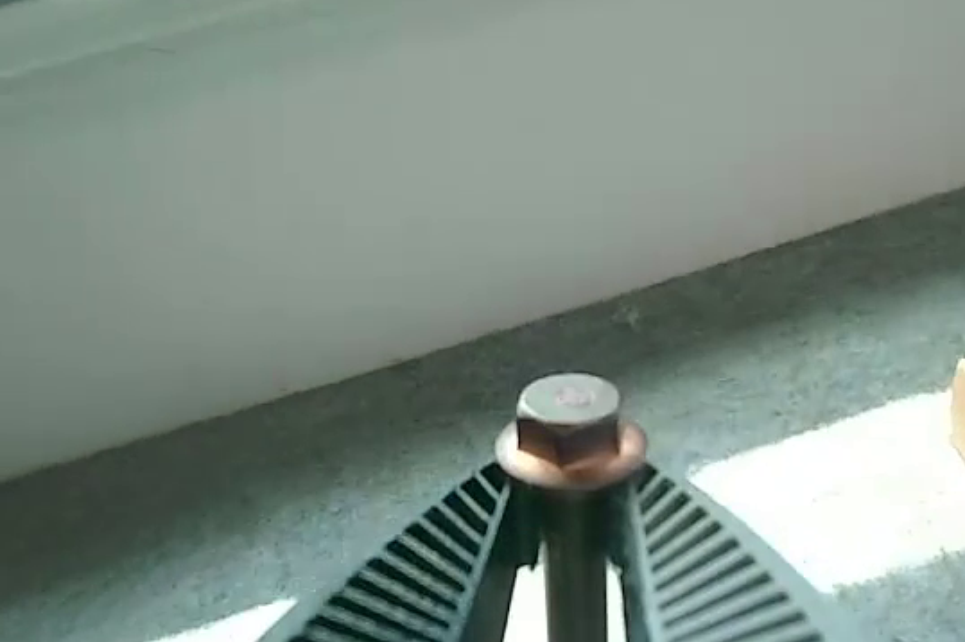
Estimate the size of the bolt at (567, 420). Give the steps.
True size ≈ 1.4 cm
Opposite edges: (517, 420), (617, 420)
Apparent size = 617 - 517 = 100 px
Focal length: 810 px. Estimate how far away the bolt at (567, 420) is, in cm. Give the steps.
Distance = focal length * true size / apparent size = 810 * 1.4 / 100 = 11.3 cm
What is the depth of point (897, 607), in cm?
33.8
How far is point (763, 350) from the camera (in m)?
0.483
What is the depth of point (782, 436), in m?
0.426
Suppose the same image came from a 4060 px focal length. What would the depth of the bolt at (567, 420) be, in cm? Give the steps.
Distance = focal length * true size / apparent size = 4060 * 1.4 / 100 = 56.8 cm
